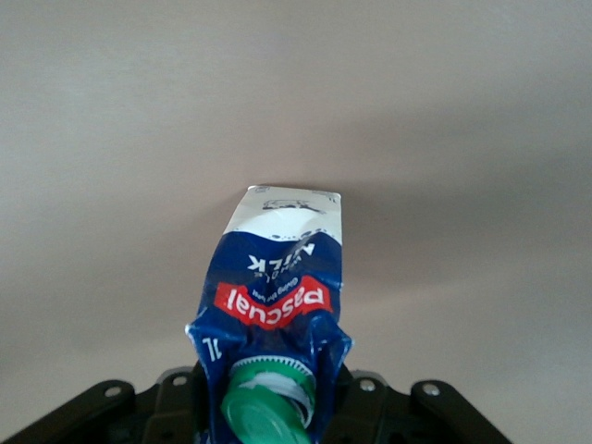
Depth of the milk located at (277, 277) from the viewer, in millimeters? The milk located at (277, 277) sits about 160 millimeters away.
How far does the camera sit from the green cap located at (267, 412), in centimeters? It's 11.4 centimeters away.
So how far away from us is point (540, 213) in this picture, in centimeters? Roughly 31.2 centimeters.
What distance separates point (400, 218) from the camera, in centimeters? Its depth is about 31.4 centimeters.
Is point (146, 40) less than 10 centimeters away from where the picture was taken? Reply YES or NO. NO
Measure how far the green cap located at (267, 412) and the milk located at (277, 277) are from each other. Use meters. That's roughly 0.059 meters.
